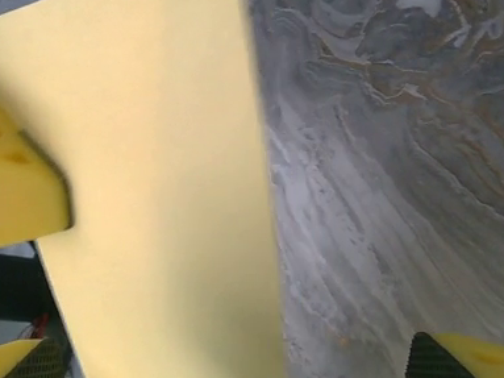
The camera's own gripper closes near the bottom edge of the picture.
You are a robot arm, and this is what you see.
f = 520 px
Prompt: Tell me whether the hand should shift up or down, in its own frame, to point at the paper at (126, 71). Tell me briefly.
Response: Move the gripper up.

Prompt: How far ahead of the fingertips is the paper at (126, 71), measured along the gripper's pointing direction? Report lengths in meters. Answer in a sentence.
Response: The approach depth from the fingertips to the paper at (126, 71) is about 0.024 meters.

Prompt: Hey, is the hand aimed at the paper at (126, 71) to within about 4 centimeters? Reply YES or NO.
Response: NO.

